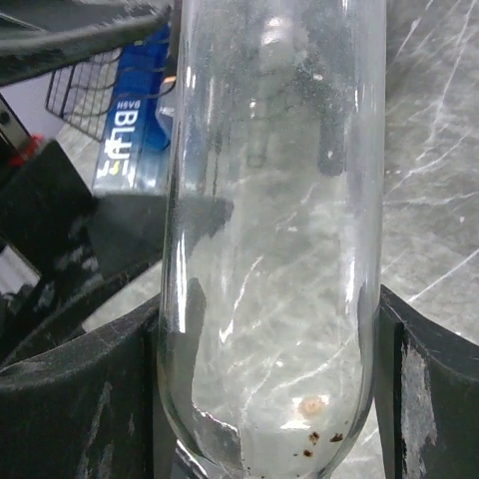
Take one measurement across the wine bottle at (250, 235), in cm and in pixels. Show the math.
Physical span ≈ 6.0 cm
Endpoints: (167, 231), (380, 243)
Apparent span = sqrt((380 - 167)^2 + (243 - 231)^2) = 213 px
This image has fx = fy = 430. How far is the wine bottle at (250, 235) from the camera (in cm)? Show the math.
Depth = focal length * physical span / apparent span = 430 * 6.0 / 213 = 12.1 cm
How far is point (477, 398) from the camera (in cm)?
6.0
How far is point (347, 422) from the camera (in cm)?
11.0
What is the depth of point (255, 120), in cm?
11.5
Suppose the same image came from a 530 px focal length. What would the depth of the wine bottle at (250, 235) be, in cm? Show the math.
Depth = focal length * physical span / apparent span = 530 * 6.0 / 213 = 14.9 cm
